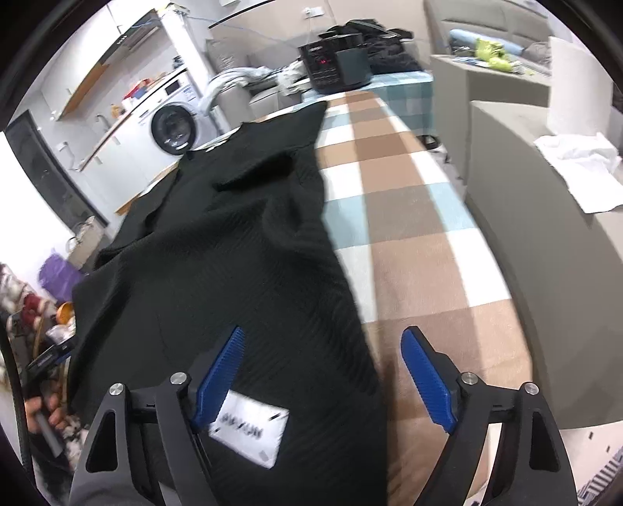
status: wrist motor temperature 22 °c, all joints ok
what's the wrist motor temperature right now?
the wrist motor is at 22 °c.
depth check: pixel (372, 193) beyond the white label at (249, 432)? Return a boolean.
true
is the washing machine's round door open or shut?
it looks shut
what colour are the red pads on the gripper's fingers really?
blue
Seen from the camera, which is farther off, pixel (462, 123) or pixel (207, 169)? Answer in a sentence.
Pixel (462, 123) is more distant.
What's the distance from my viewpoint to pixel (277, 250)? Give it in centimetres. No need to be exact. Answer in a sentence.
Pixel (277, 250) sits about 18 cm away.
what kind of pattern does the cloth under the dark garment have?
it has a checked pattern of brown, white and light blue squares.
